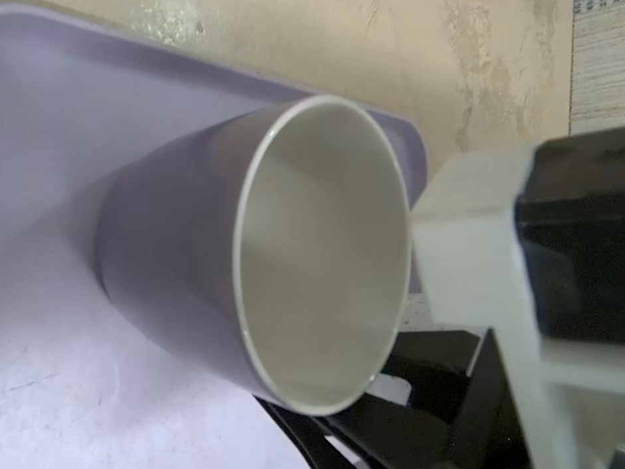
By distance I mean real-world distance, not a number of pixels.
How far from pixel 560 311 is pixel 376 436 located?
6.8cm

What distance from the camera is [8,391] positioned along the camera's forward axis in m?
0.138

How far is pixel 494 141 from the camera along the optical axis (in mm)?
484

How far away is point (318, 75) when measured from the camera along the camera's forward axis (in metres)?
0.271

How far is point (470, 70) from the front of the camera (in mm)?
433

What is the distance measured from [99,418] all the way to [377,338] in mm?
113

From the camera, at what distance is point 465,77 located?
426 mm

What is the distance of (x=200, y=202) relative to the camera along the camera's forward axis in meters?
0.116

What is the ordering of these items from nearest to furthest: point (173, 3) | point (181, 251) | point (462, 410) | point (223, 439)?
point (181, 251), point (462, 410), point (173, 3), point (223, 439)

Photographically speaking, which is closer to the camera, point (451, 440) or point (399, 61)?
point (451, 440)

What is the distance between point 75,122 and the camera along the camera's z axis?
0.154 metres

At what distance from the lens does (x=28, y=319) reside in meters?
0.143

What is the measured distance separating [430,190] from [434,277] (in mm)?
18

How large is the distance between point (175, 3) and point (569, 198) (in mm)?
173

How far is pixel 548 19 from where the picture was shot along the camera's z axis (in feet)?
1.949

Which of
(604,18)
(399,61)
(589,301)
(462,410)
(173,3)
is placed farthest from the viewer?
(604,18)

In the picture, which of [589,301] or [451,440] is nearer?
[589,301]

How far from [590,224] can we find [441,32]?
13.35 inches

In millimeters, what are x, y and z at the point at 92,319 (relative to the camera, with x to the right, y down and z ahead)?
(-88, 32, 162)

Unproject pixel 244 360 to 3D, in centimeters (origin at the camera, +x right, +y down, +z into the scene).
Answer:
(-1.8, 3.0, 11.3)

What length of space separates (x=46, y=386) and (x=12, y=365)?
0.015m

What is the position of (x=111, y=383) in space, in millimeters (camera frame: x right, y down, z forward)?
(-83, 58, 169)

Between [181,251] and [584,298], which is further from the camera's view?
[181,251]
